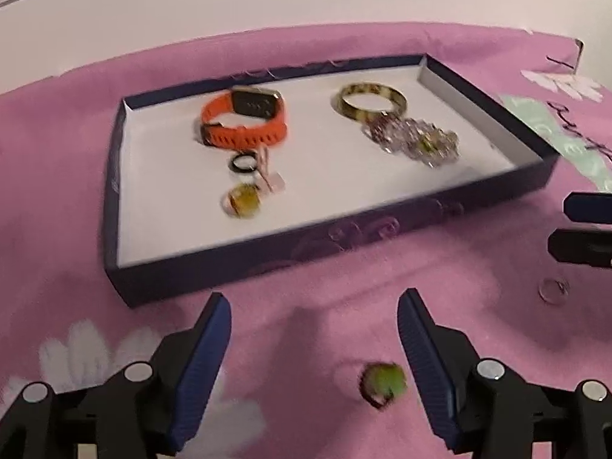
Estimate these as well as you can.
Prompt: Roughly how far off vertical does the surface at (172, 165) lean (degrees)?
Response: 88

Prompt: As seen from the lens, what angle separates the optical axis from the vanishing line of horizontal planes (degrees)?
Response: 47

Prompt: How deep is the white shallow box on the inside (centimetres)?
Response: 2.9

